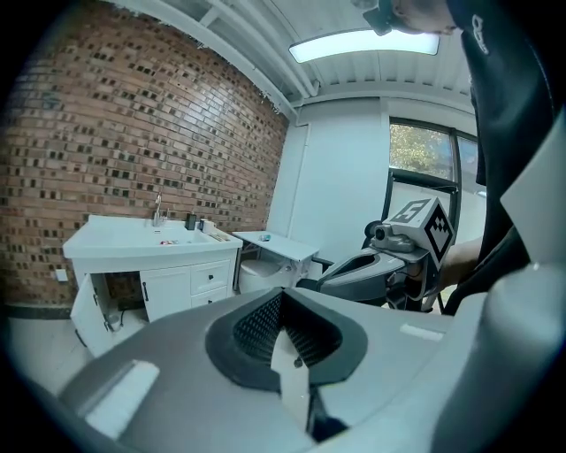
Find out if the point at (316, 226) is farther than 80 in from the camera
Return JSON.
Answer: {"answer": false}
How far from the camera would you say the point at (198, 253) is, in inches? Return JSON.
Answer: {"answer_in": 27.8}
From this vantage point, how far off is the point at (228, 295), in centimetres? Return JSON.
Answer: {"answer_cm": 97.7}
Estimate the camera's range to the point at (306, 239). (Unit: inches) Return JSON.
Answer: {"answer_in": 61.9}
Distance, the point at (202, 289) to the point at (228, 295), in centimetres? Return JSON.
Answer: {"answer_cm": 26.8}
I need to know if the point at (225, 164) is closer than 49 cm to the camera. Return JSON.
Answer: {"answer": false}
